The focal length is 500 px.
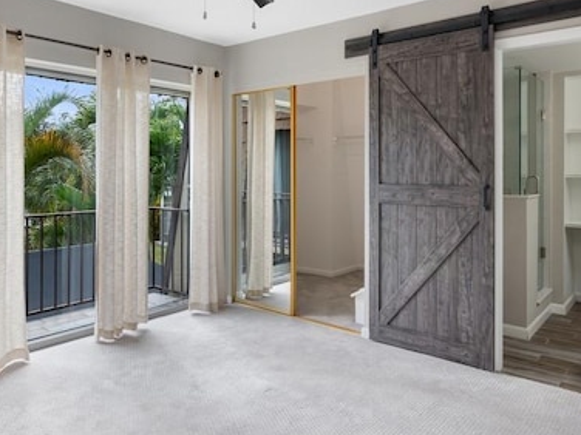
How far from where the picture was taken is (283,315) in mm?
4760

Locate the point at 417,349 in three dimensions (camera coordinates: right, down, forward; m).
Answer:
(0.89, 0.94, 3.96)

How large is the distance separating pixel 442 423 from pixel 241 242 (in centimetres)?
263

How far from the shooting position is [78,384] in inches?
120

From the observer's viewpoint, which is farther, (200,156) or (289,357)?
(200,156)

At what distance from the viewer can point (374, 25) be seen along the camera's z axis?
13.0 ft

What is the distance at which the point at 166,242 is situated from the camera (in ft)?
16.7

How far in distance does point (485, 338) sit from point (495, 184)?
102 cm

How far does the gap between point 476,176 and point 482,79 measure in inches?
25.6

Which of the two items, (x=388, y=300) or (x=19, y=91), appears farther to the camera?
(x=388, y=300)

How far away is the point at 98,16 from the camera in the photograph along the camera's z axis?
3.67 metres

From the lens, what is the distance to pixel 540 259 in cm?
512

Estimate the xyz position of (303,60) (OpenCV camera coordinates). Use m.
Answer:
(0.11, -1.39, 4.42)

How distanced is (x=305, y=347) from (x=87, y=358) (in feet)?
5.21

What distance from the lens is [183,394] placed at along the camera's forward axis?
9.94 feet

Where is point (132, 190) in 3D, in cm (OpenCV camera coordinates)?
(-127, -22, 389)

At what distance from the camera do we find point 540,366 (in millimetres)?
3867

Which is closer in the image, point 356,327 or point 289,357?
point 289,357

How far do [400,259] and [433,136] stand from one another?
95 centimetres

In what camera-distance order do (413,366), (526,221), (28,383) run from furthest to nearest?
(526,221), (413,366), (28,383)

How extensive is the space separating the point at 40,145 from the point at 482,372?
3987 mm

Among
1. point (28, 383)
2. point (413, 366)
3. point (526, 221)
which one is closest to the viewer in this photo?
point (28, 383)

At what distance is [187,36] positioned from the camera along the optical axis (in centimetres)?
446
